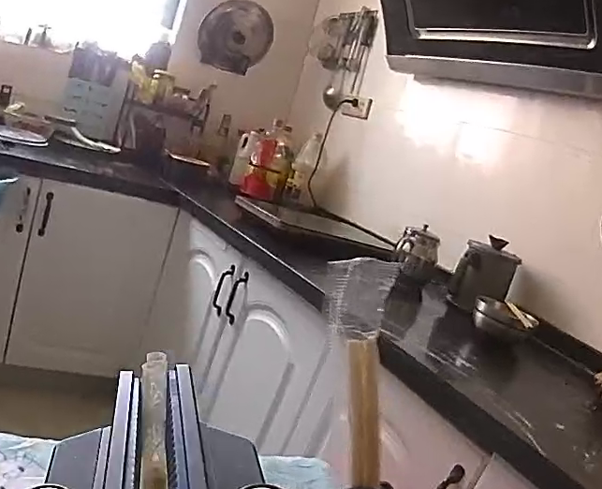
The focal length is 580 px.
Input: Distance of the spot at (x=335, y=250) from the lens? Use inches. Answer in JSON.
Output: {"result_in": 52.3}
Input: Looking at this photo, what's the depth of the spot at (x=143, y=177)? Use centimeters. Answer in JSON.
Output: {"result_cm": 166.3}
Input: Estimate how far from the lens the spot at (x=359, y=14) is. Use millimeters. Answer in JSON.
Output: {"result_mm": 2004}
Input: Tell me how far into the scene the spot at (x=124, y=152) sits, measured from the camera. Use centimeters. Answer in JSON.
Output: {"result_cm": 186.3}
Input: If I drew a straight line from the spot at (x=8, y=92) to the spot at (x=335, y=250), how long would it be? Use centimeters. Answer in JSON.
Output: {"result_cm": 127.4}
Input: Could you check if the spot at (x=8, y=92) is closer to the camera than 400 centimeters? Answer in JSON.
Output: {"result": true}
